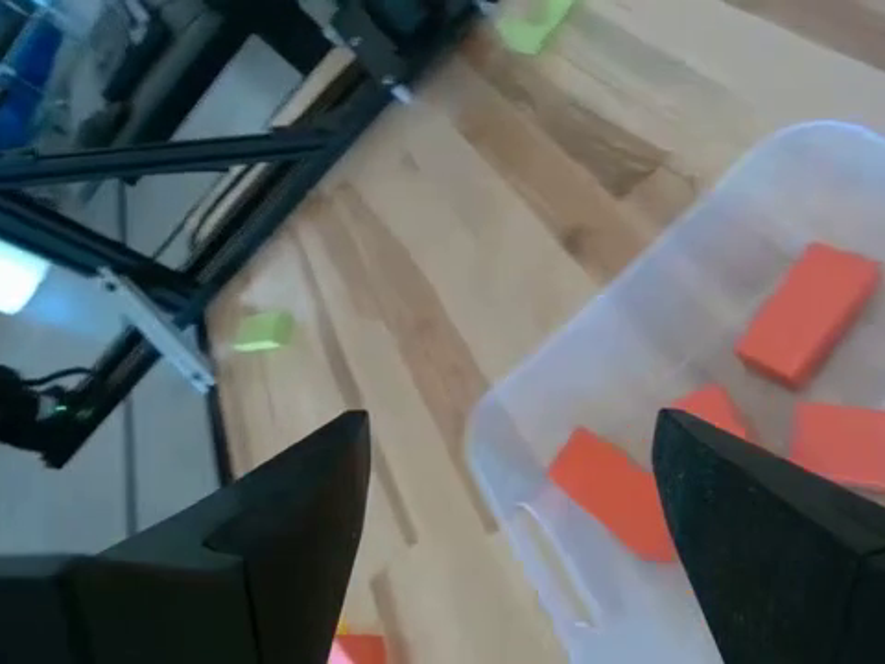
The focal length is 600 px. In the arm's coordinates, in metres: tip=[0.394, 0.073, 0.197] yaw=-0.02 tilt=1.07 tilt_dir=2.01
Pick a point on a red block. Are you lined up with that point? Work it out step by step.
Red block: pixel (600, 476)
Going straight down, the gripper lands at: (793, 580)
Error right in the image ≈ -0.061 m
Error up in the image ≈ 0.046 m
Image right, in the arm's axes = (cos(yaw), sin(yaw)) = (cos(-0.02), sin(-0.02)) = (1.000, -0.020)
Image up, in the arm's axes = (-sin(yaw), cos(yaw)) = (0.020, 1.000)
Move = error right × image right + error up × image up = -0.061 × (1.000, -0.020) + 0.046 × (0.020, 1.000) = (-0.060, 0.047) m
Target = tip + move = (0.394, 0.073) + (-0.060, 0.047) = (0.334, 0.120) m
Length of the move = √((-0.060)² + 0.047²) = 0.076 m
Lined up (within 0.02 m)? 0.076 ≥ 0.02, so no
